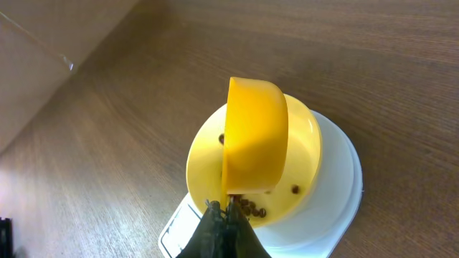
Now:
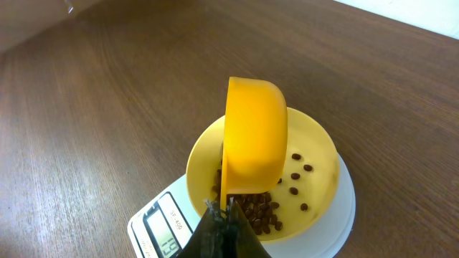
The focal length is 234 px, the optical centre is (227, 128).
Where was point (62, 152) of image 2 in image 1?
[92, 193]
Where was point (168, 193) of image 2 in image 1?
[187, 205]
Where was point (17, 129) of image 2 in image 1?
[53, 184]
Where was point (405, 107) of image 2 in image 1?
[393, 53]
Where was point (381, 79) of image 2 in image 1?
[362, 32]
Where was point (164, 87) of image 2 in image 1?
[163, 109]
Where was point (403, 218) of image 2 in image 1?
[416, 164]
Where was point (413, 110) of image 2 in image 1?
[402, 53]
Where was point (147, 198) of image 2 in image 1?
[171, 214]
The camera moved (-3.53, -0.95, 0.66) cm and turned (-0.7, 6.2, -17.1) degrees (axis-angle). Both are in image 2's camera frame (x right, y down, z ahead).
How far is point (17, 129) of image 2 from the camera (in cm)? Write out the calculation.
In image 1: (53, 184)
Lens distortion: small
Corrected for the turn = (53, 184) rotated by (0.7, -6.2, 17.1) degrees = (1, 124)
Parallax in x = 1 - 17 = -16 px
Pixels from centre = 1 - 227 = -226 px
Depth = (focal length * move right - pixels from centre * move ahead) / parallax = (234 * (-3.53) - (-226) * 0.66) / (-16) = (-826.02 - (-149.16)) / (-16) = -676.86 / (-16) = 42.3 cm
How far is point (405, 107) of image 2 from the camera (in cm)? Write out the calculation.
In image 1: (393, 53)
Lens distortion: small
Corrected for the turn = (393, 53) rotated by (0.7, -6.2, 17.1) degrees = (372, 100)
Parallax in x = 372 - 405 = -33 px
Pixels from centre = 372 - 227 = 145 px
Depth = (focal length * move right - pixels from centre * move ahead) / parallax = (234 * (-3.53) - 145 * 0.66) / (-33) = (-826.02 - 95.7) / (-33) = -921.72 / (-33) = 27.9 cm
